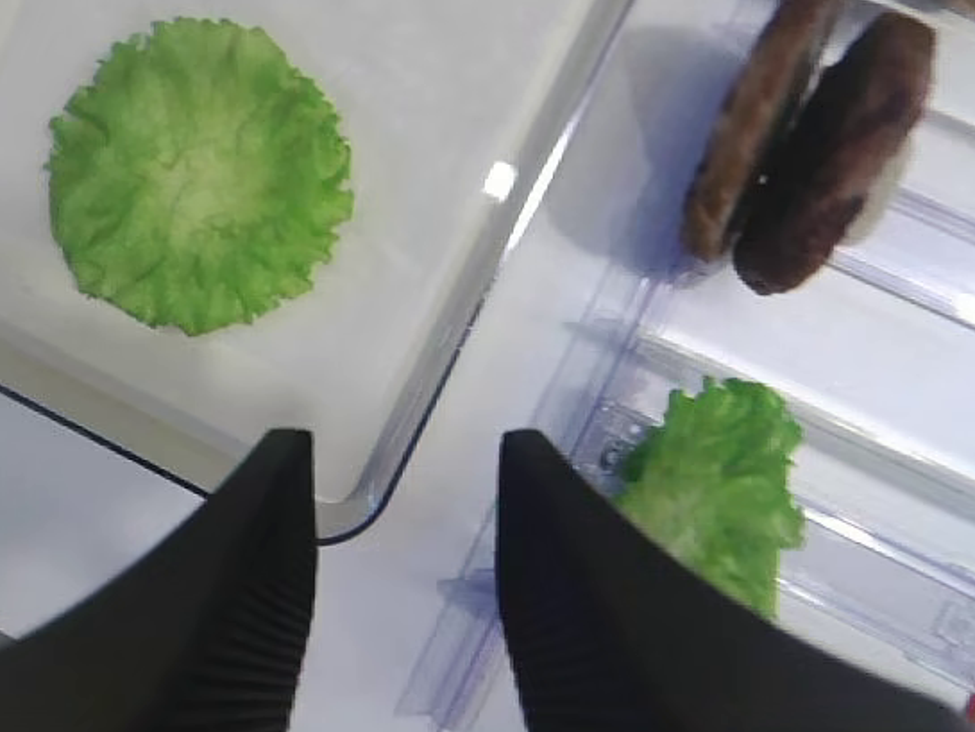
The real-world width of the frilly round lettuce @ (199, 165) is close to 114 mm.
